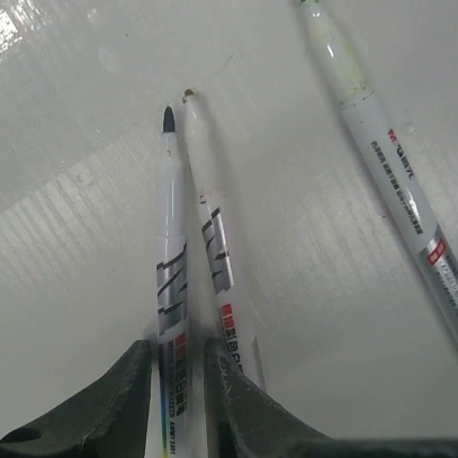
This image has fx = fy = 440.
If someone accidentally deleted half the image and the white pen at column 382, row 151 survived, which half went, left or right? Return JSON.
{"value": "left"}
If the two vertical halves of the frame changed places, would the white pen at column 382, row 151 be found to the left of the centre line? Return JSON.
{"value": "yes"}
